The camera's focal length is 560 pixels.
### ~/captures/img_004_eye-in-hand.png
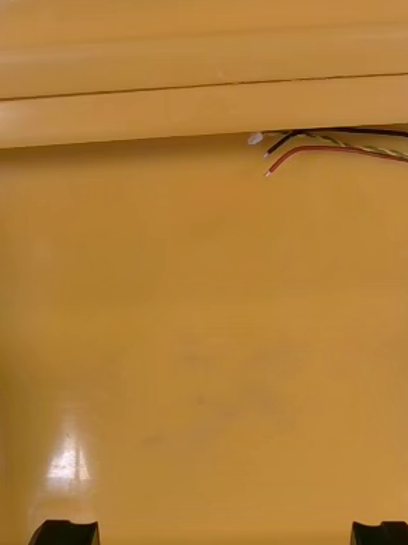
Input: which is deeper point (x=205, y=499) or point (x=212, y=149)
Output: Point (x=205, y=499) is more distant.
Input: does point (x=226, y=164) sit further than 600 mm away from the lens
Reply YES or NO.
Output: NO
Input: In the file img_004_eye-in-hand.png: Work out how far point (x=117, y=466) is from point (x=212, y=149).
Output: About 178 mm.
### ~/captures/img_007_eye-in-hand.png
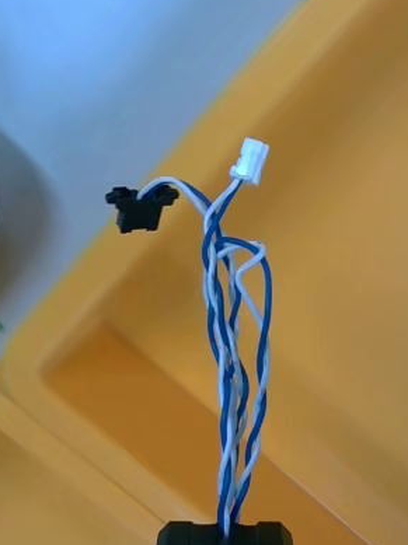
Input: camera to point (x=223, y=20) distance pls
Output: 237 mm, roughly.
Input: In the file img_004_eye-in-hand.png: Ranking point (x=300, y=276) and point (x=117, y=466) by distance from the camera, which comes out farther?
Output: Point (x=117, y=466) sits farther back.
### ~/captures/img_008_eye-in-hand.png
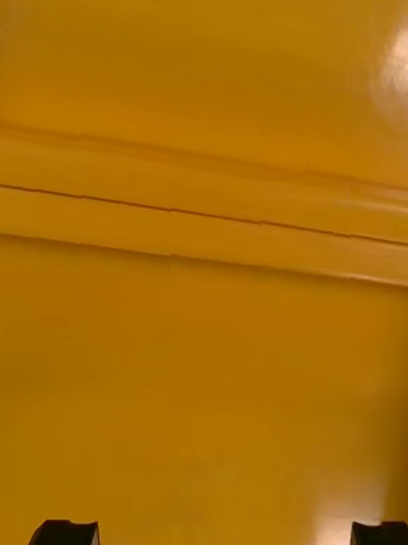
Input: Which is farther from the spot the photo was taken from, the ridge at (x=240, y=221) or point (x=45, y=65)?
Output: That's point (x=45, y=65).
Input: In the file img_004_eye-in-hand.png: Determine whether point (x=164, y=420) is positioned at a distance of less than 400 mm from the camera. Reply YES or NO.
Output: YES
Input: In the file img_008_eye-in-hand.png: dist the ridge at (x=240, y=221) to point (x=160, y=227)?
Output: Roughly 27 mm in a straight line.
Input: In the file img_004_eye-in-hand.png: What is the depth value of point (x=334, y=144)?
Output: I'd say 242 mm.
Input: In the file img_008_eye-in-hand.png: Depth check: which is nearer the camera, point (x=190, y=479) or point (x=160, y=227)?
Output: Point (x=160, y=227), by the look of it.
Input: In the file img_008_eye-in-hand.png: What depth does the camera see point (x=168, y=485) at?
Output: 278 mm from the camera.
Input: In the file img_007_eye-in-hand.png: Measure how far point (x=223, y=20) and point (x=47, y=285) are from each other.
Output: Just about 153 mm.
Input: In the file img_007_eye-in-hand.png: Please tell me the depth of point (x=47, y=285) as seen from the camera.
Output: That's 286 mm.
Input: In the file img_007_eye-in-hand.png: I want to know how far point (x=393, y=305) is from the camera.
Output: That's 261 mm.
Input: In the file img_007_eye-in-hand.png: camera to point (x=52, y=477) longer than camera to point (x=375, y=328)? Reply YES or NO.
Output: YES
